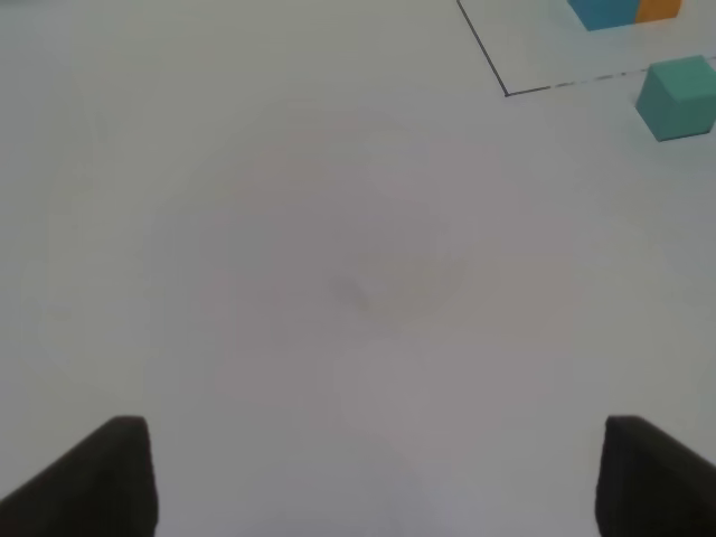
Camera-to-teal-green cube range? around 46.6 centimetres
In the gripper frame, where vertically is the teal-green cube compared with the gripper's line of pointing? up 0.1 centimetres
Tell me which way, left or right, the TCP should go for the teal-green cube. right
